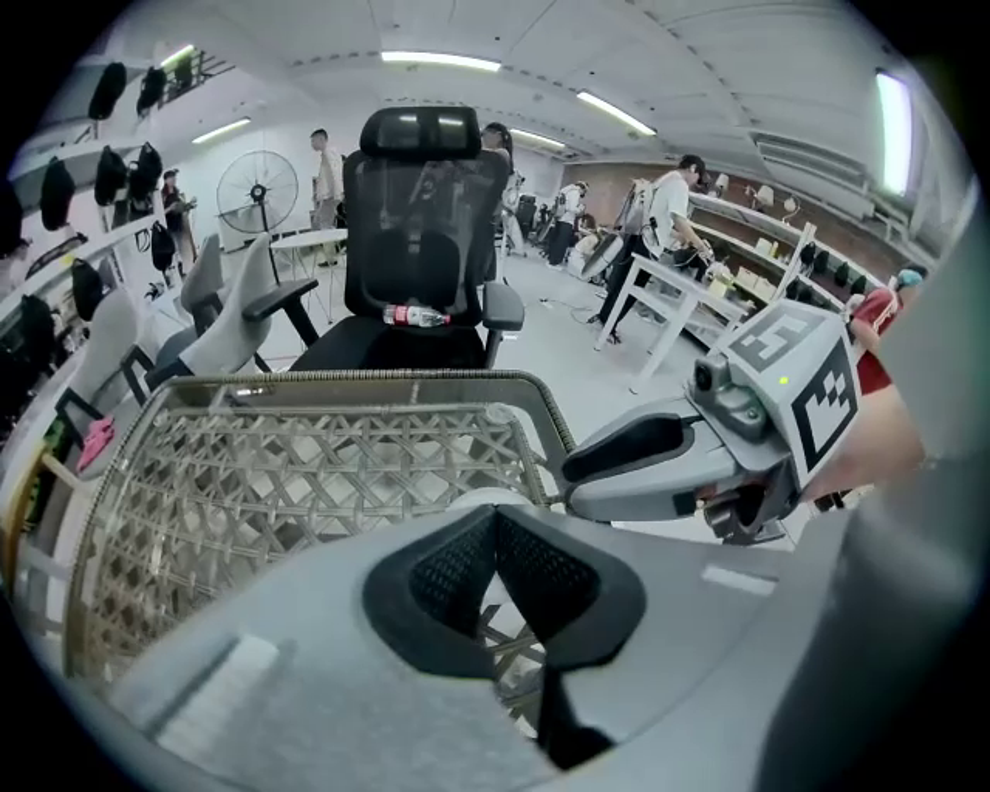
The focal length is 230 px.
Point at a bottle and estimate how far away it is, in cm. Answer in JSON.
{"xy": [419, 317], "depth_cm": 76.2}
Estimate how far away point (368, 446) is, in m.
0.222
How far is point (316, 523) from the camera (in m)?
0.157
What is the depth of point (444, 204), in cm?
58.6
